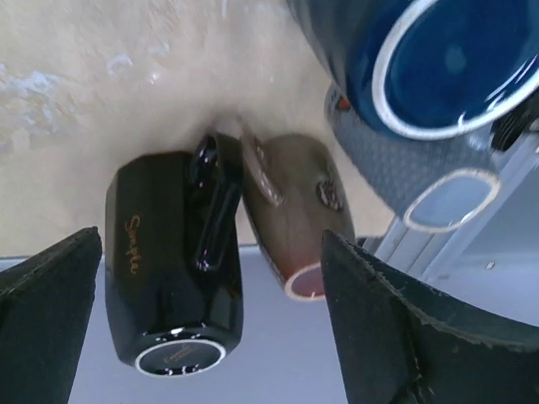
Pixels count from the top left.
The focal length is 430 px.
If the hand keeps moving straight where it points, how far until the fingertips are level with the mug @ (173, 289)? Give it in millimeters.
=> 15mm in the pointing direction.
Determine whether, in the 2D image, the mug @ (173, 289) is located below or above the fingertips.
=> In the 2D image, the mug @ (173, 289) is below the fingertips.
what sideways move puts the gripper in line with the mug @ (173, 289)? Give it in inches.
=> Roughly 0.9in left for the mug @ (173, 289).
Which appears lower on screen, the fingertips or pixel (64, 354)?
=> In the photo, pixel (64, 354) appears lower than the fingertips.
